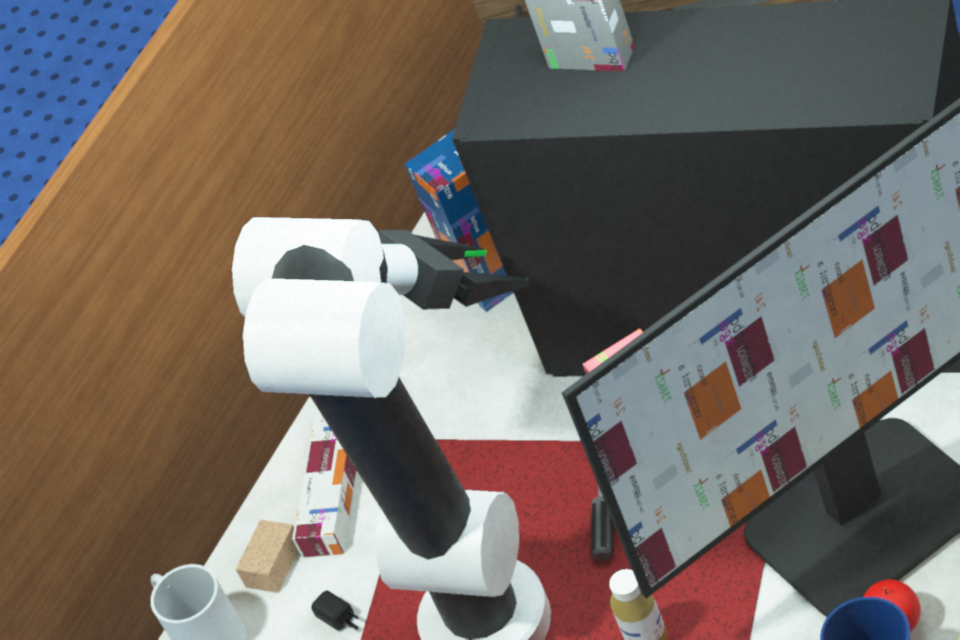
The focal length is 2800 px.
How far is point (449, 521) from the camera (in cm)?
276.6
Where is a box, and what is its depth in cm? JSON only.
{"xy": [268, 556], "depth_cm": 306.5}
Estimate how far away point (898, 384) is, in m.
2.82
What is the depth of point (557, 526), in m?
3.02
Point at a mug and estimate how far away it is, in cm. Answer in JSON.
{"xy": [194, 606], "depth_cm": 305.8}
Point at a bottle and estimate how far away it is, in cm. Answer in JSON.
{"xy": [635, 609], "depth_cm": 283.1}
